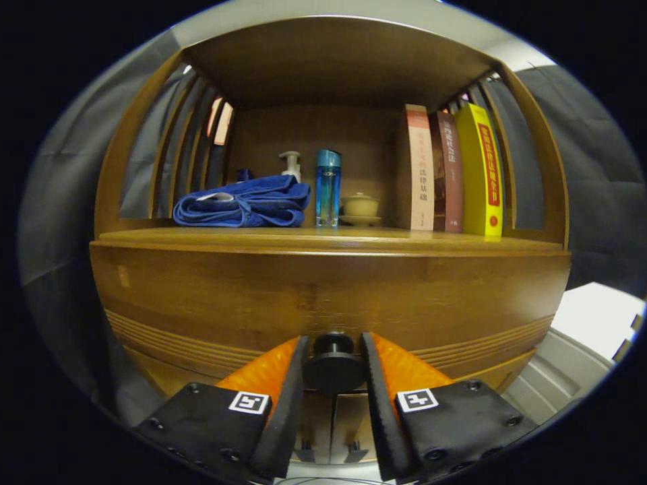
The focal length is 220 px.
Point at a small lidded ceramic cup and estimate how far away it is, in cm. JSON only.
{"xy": [360, 207], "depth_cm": 43.5}
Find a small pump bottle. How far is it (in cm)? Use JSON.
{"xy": [291, 165], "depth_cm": 46.8}
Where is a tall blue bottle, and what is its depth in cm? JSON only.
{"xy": [327, 187], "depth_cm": 45.3}
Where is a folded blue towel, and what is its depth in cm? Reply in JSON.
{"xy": [245, 202], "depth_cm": 25.4}
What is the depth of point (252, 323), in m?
0.16
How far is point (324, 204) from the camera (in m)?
0.46
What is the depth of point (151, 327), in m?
0.15
